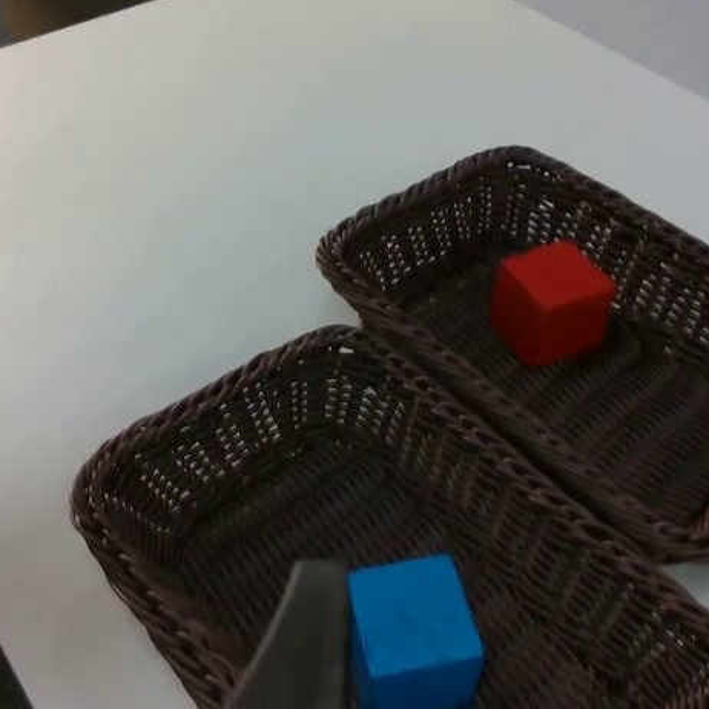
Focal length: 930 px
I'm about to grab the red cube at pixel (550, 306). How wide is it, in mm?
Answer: 74 millimeters or so.
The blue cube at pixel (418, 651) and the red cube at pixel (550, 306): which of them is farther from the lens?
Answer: That would be the red cube.
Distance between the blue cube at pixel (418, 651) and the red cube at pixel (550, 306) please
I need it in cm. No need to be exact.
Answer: Roughly 23 centimeters in a straight line.
